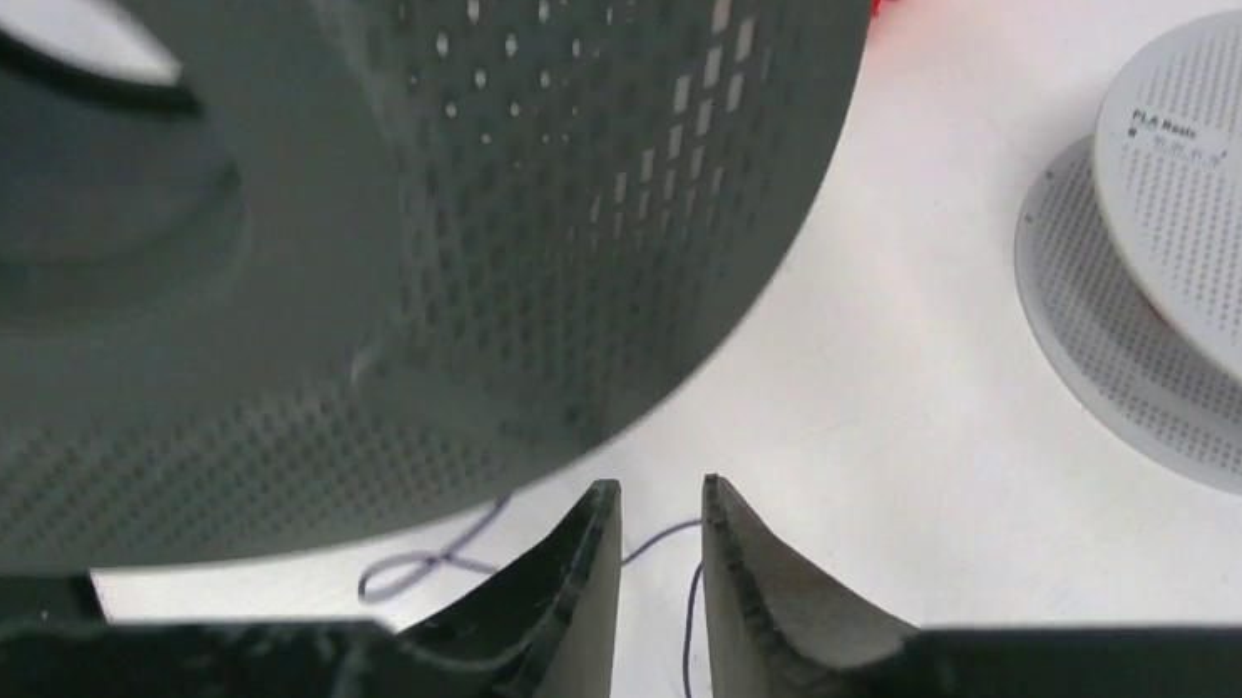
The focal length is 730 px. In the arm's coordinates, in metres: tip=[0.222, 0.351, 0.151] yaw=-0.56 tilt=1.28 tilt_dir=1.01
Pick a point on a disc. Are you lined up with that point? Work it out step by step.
Disc: at (1147, 384)
Going straight down, the gripper lands at: (663, 594)
Offset right in the image ~ 0.209 m
Offset up in the image ~ 0.088 m
Image right, in the arm's axes = (cos(yaw), sin(yaw)) = (cos(-0.56), sin(-0.56)) = (0.847, -0.531)
Image up, in the arm's axes = (-sin(yaw), cos(yaw)) = (0.531, 0.847)
Move = offset right * image right + offset up * image up = 0.209 * (0.847, -0.531) + 0.088 * (0.531, 0.847) = (0.224, -0.036) m
Goal = tip + move = (0.222, 0.351) + (0.224, -0.036) = (0.446, 0.315) m
Distance to move = sqrt(0.224**2 + (-0.036)**2) = 0.227 m
Lined up (within 0.02 m)? 0.227 >= 0.02, so no
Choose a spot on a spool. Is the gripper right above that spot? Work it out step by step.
Spool: at (1195, 231)
Going straight down, the gripper lands at: (663, 594)
Offset right in the image ~ 0.195 m
Offset up in the image ~ 0.121 m
Image right, in the arm's axes = (cos(yaw), sin(yaw)) = (cos(-0.56), sin(-0.56)) = (0.847, -0.531)
Image up, in the arm's axes = (-sin(yaw), cos(yaw)) = (0.531, 0.847)
Move = offset right * image right + offset up * image up = 0.195 * (0.847, -0.531) + 0.121 * (0.531, 0.847) = (0.229, -0.001) m
Goal = tip + move = (0.222, 0.351) + (0.229, -0.001) = (0.451, 0.350) m
Distance to move = sqrt(0.229**2 + (-0.001)**2) = 0.229 m
Lined up (within 0.02 m)? 0.229 >= 0.02, so no
